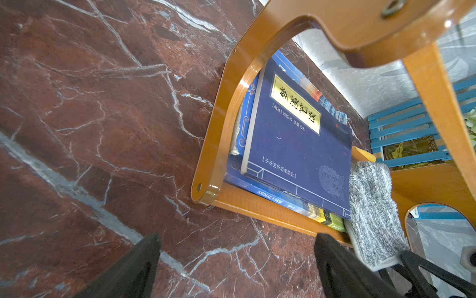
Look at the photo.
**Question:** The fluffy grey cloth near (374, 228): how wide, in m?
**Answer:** 0.078m

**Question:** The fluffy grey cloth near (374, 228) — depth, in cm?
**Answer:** 22.9cm

